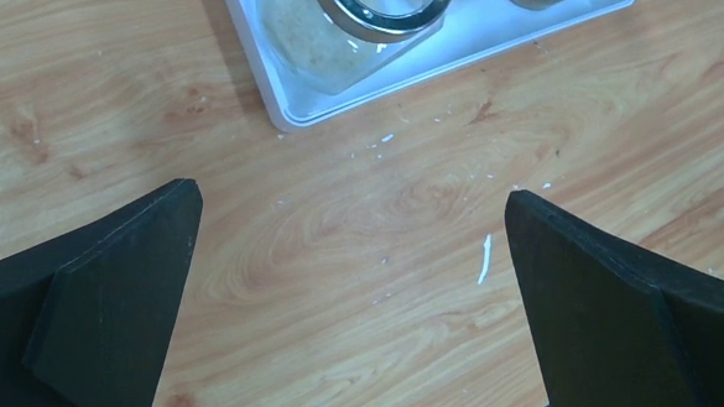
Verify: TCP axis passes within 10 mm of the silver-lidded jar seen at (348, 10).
No
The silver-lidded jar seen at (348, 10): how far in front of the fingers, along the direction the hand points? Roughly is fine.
Looks like 110 mm.
